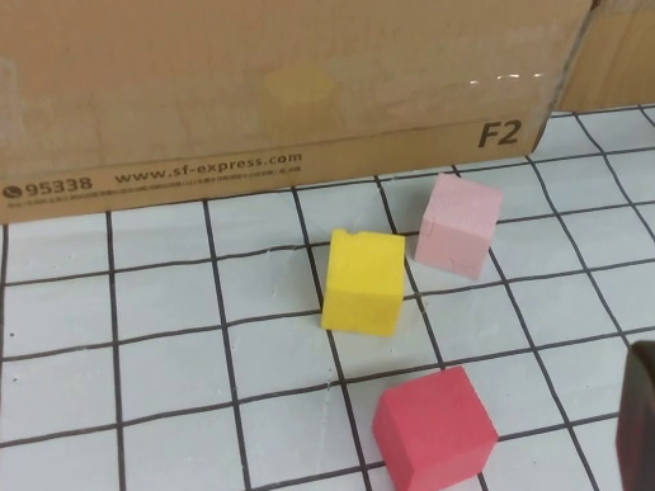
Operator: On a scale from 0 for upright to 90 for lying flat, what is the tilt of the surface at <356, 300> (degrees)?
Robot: 2°
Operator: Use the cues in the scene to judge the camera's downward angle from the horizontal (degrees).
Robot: 51°
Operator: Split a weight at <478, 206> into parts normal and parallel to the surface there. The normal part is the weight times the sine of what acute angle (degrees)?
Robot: 89°
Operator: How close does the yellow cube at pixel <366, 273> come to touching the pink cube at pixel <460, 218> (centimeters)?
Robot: 2.0 cm
